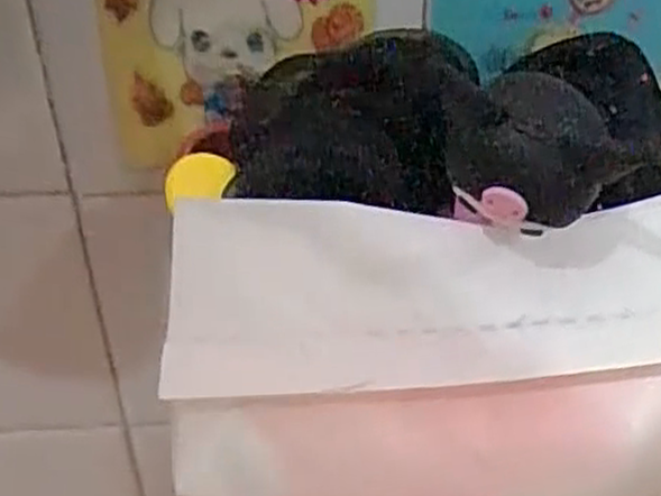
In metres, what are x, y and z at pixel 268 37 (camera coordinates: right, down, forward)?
(-0.017, -0.061, 0.262)

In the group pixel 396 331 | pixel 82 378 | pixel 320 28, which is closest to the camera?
pixel 396 331

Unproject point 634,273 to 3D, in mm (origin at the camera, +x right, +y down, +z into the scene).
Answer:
(49, 4, 139)

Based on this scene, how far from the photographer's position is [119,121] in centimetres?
28.2

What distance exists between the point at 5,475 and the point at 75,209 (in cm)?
13.9

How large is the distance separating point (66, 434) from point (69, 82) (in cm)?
15.6

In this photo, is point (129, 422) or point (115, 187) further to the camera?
point (129, 422)

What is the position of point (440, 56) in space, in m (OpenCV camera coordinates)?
(0.029, -0.050, 0.232)

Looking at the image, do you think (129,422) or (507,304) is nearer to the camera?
(507,304)

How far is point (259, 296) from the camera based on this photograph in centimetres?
14.3

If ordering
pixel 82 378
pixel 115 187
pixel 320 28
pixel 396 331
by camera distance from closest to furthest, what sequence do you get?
1. pixel 396 331
2. pixel 320 28
3. pixel 115 187
4. pixel 82 378

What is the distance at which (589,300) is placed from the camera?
5.47 inches

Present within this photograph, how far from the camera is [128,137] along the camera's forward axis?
0.938ft

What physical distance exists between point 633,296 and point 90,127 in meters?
0.192

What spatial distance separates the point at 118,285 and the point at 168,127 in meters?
0.068

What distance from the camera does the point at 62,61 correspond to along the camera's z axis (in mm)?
267

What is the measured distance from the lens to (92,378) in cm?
34.9

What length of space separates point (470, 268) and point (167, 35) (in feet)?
0.501

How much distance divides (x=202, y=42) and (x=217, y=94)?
1.6cm

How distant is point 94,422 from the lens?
14.34 inches

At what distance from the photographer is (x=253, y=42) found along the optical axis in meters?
0.263

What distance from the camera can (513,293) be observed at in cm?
14.0
